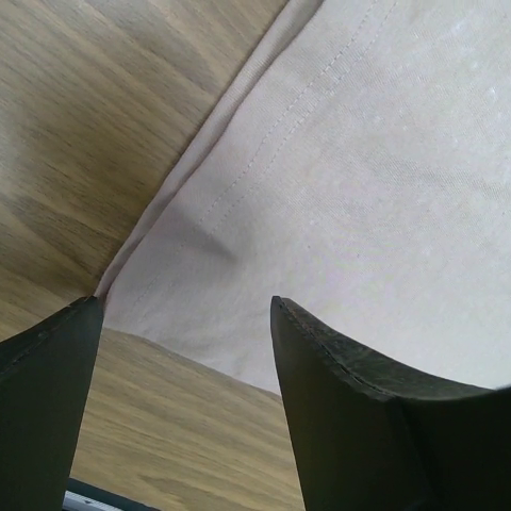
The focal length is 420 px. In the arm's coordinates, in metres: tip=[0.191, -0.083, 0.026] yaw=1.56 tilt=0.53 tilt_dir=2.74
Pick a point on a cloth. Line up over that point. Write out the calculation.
Cloth: at (358, 183)
Going straight down, the gripper lands at: (176, 285)
Offset right in the image ≈ 0.073 m
Offset up in the image ≈ 0.038 m
Image right, in the arm's axes = (cos(yaw), sin(yaw)) = (cos(1.56), sin(1.56)) = (0.011, 1.000)
Image up, in the arm's axes = (-sin(yaw), cos(yaw)) = (-1.000, 0.011)
Move = offset right · image right + offset up · image up = 0.073 · (0.011, 1.000) + 0.038 · (-1.000, 0.011) = (-0.037, 0.073) m
New position = tip + move = (0.191, -0.083) + (-0.037, 0.073) = (0.154, -0.010) m
Length of the move = √((-0.037)² + 0.073²) = 0.082 m
Lined up already (within 0.02 m)? 0.082 ≥ 0.02, so no
